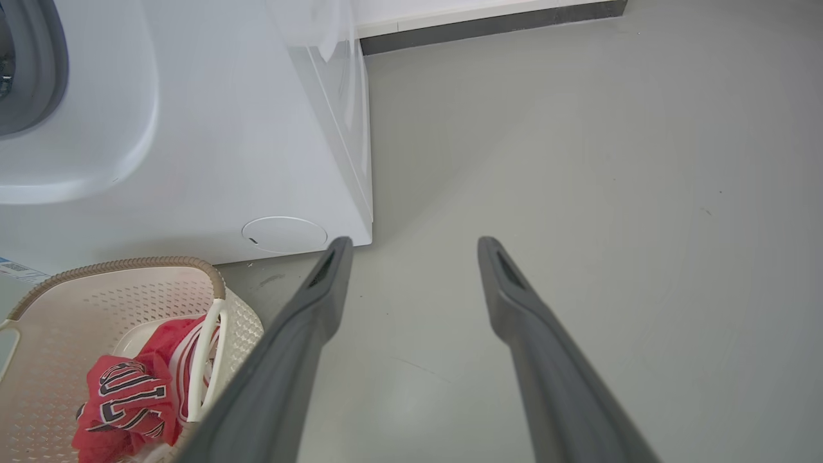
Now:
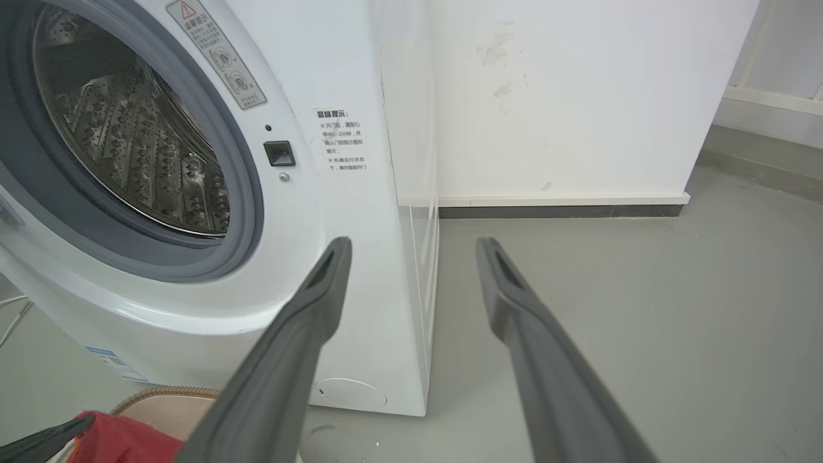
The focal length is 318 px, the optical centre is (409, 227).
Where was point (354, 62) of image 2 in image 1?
out of view
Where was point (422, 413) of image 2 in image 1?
[368, 241]
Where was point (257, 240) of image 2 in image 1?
[62, 28]
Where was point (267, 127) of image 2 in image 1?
out of view
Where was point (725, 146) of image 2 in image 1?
out of view
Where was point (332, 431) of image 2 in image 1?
[282, 281]
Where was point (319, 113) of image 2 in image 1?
out of view
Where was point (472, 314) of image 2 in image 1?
[413, 148]
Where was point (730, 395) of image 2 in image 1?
[665, 177]
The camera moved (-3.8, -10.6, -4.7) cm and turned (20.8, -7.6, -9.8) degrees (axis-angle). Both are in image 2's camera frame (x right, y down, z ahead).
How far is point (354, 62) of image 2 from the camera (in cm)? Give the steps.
Same point in image 1: out of view, so can't triangulate
Estimated depth ~ 20.3 cm
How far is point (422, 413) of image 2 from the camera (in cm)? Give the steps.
Same point in image 1: (368, 241)
Lens distortion: small
Corrected for the turn = (368, 241) rotated by (-20.8, 7.6, 9.8) degrees = (397, 359)
Shift in y = 359 - 413 = -54 px
Pixels from centre = 359 - 227 = 132 px
Depth = (focal length * move down - pixels from centre * move ahead) / shift = (318 * (-10.6) - 132 * (-4.7)) / (-54) = (-3370.8 - (-620.4)) / (-54) = -2750.4 / (-54) = 50.9 cm
